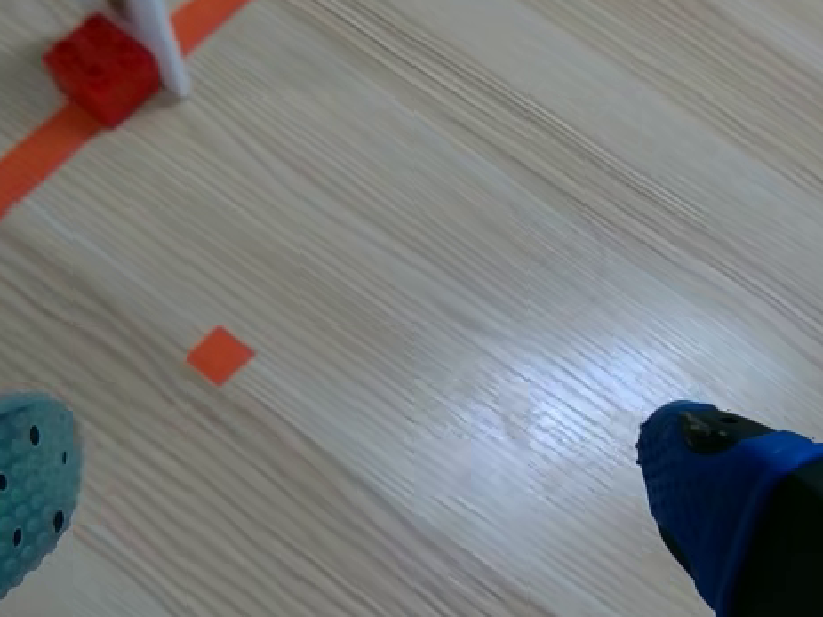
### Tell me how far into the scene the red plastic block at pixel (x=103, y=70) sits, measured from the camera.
283 mm

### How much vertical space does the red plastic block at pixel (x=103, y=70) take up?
23 mm

